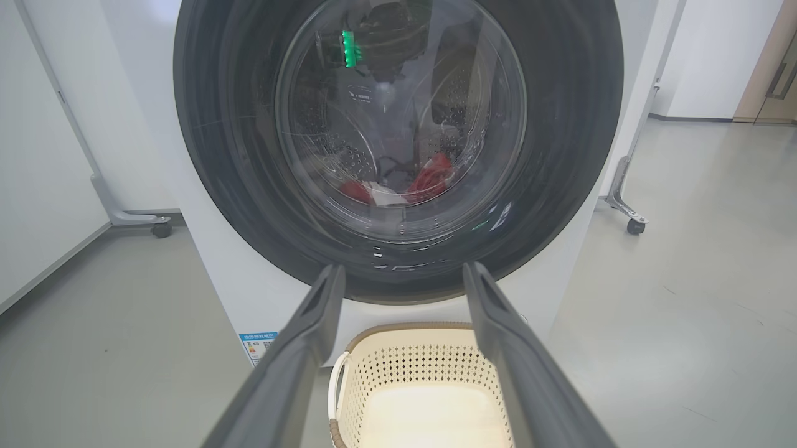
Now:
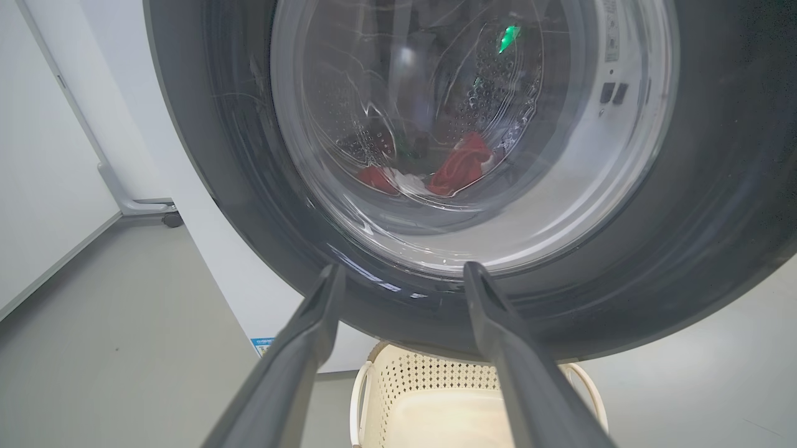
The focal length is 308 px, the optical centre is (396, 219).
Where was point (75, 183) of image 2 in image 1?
[68, 193]
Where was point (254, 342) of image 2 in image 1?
[242, 338]
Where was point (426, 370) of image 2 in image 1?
[400, 364]
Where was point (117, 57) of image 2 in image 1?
[141, 86]
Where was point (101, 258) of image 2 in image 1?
[90, 266]
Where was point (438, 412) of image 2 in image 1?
[410, 403]
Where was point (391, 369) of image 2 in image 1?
[367, 362]
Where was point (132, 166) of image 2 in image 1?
[126, 178]
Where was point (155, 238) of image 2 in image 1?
[145, 247]
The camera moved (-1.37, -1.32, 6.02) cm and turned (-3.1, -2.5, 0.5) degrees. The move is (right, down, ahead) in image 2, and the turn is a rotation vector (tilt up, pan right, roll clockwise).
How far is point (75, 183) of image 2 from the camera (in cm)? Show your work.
Match in image 1: (68, 193)
Lens distortion: too large to triangulate
Depth: about 77.3 cm
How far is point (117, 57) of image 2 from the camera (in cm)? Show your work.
Match in image 1: (141, 86)
Lens distortion: too large to triangulate
Depth: about 24.7 cm
